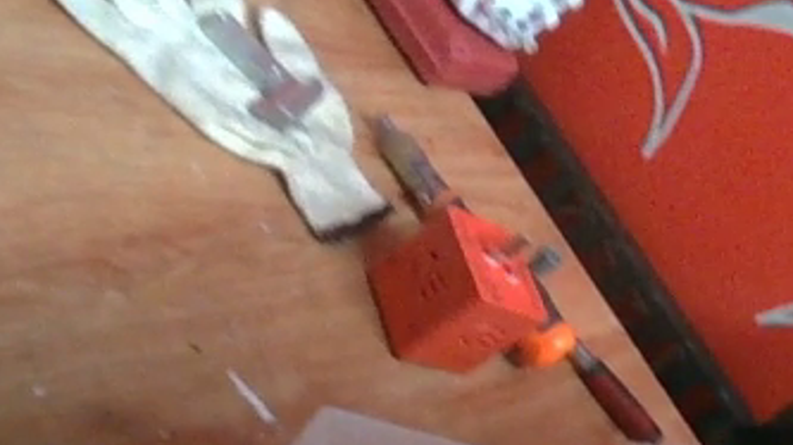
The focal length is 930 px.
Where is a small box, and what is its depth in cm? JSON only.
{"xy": [456, 291], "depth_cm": 45.1}
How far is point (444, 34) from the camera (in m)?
0.66
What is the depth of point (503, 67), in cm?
72.7
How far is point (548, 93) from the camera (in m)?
0.80
